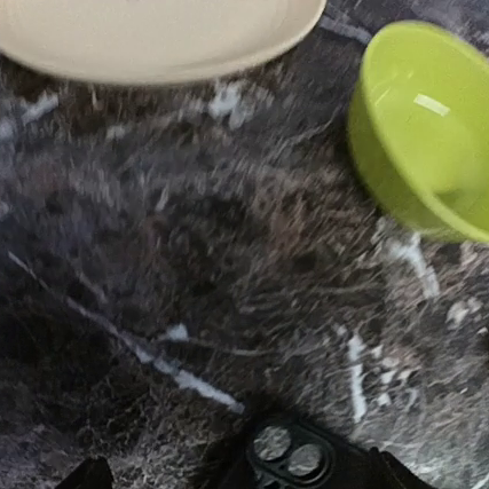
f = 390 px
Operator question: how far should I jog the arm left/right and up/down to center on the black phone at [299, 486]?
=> 2.7cm right and 5.8cm down
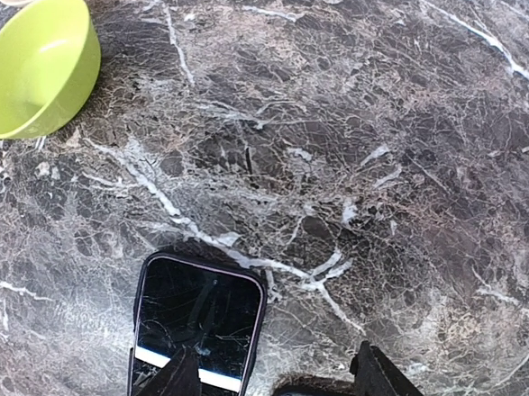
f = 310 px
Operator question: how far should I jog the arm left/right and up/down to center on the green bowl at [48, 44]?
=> 18.5cm left and 12.9cm up
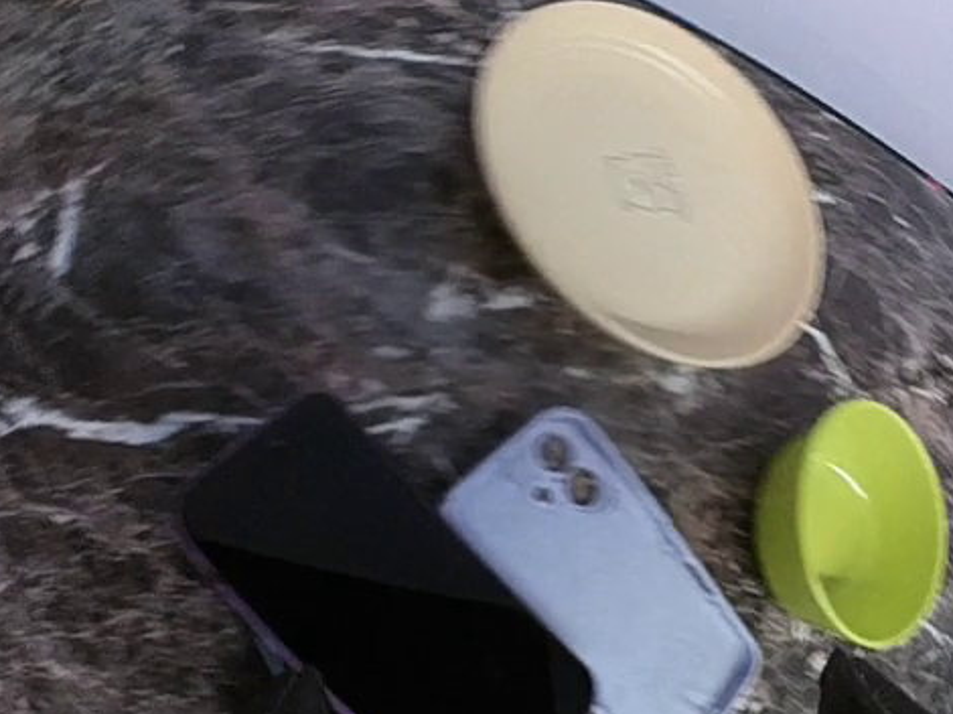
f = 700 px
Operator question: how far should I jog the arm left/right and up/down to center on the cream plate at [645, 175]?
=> 3.9cm right and 2.4cm up
